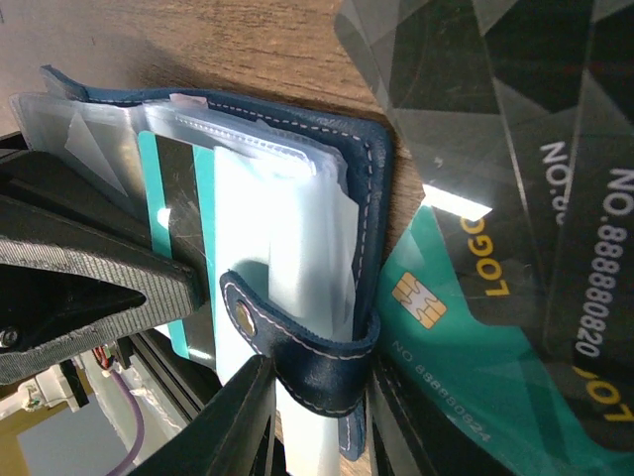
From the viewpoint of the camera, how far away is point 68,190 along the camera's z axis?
12.4cm

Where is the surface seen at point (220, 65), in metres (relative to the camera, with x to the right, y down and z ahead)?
(-0.025, -0.045, 0.101)

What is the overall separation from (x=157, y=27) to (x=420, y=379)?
0.12 metres

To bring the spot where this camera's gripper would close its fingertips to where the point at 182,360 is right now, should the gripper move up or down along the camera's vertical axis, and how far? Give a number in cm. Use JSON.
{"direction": "down", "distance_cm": 4.4}

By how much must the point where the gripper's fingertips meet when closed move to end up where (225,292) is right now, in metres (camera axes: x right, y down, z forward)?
(-0.025, -0.020, 0.005)

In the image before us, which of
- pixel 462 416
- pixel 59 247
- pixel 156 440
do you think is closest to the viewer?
pixel 462 416

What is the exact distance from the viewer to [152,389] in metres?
0.32

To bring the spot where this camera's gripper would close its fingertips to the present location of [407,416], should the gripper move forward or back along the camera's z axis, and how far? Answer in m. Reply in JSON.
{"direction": "back", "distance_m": 0.031}

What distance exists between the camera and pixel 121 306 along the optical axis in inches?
4.88

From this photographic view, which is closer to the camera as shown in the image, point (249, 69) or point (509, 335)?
point (509, 335)

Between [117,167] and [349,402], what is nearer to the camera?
[349,402]

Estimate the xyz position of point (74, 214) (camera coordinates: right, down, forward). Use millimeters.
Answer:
(-75, -7, 119)

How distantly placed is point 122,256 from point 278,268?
5.6 cm

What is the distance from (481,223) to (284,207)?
0.04 m

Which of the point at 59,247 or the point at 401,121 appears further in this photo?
the point at 59,247

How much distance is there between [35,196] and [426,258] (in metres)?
0.12

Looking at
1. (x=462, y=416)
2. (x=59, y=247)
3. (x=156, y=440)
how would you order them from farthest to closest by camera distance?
(x=156, y=440) → (x=59, y=247) → (x=462, y=416)

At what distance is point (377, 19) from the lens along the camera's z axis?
6.3 centimetres

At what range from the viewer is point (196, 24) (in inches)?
4.00

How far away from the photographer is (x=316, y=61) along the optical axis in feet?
0.25

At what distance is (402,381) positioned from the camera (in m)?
0.08

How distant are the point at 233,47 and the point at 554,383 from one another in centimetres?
9.8

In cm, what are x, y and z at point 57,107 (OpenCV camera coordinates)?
(-8.1, -4.1, 12.1)

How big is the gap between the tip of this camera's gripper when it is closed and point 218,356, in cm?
4.7

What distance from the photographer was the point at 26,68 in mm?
254

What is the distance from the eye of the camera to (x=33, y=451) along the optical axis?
3.07 metres
